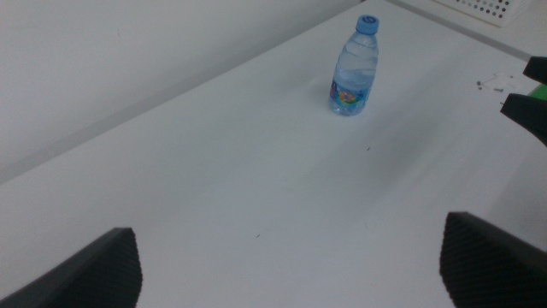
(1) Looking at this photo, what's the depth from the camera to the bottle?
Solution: 0.591 meters
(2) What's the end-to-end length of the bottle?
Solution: 0.168 meters
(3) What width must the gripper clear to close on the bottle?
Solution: 0.061 meters
